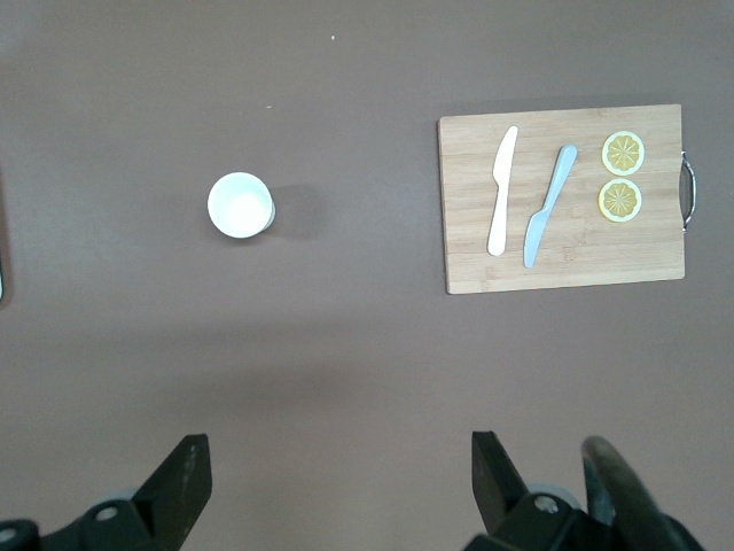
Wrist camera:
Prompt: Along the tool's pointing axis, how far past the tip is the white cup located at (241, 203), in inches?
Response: 16

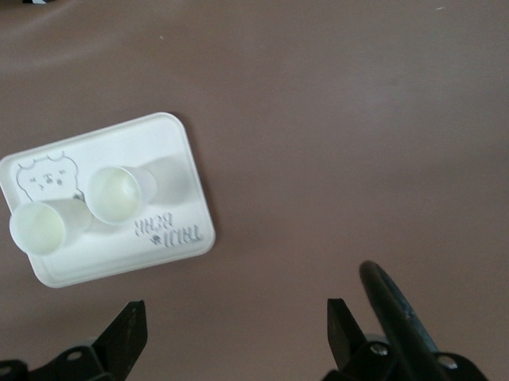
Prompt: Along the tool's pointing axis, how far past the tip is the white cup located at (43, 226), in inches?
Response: 10

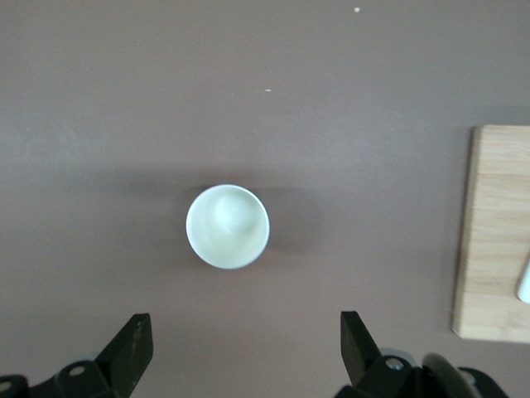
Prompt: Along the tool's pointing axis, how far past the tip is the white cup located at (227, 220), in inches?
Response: 8

